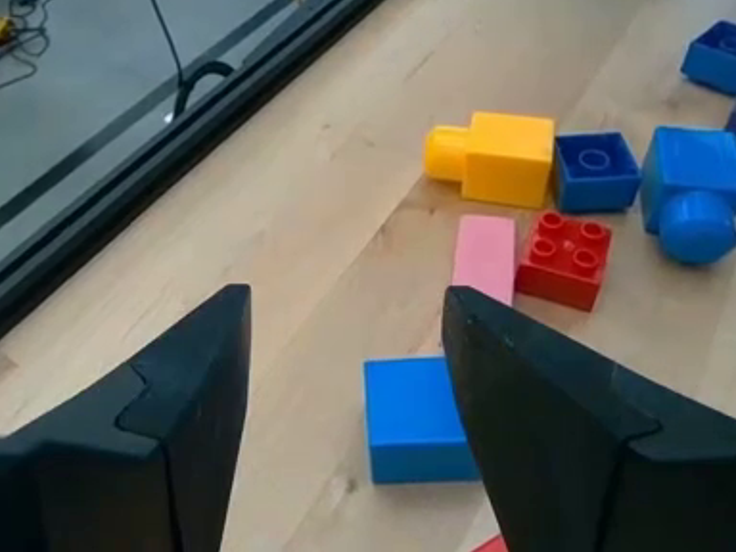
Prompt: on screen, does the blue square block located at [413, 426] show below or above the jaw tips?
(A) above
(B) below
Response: B

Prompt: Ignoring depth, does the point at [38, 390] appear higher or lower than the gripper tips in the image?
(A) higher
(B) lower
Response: B

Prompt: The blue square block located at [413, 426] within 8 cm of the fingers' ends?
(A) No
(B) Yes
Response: A

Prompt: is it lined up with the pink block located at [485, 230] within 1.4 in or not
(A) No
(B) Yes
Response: A

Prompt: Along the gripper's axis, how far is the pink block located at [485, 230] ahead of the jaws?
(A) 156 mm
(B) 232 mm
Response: A

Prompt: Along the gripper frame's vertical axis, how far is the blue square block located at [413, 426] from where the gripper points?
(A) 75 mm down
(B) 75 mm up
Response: A

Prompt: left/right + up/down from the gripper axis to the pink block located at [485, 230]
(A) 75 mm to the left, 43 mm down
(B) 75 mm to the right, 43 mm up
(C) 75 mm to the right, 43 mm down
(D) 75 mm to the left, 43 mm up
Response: C

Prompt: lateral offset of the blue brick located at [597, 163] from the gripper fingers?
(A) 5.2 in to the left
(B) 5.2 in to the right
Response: B

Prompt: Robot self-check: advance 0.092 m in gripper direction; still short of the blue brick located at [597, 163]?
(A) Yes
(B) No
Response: A

